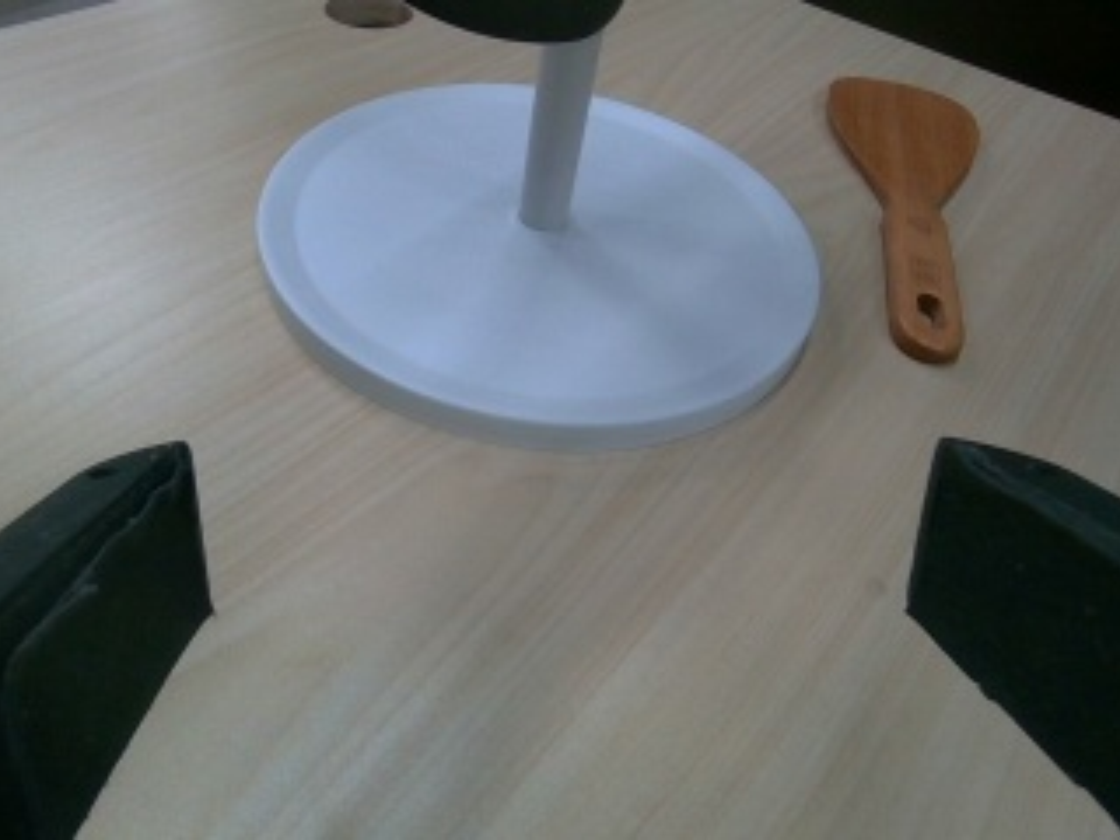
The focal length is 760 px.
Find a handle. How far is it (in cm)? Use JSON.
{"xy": [922, 306], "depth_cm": 28.2}
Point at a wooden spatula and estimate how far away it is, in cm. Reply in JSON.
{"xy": [908, 131], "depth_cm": 36.6}
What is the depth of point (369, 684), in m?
0.173
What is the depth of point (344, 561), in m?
0.193
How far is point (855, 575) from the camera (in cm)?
20.6
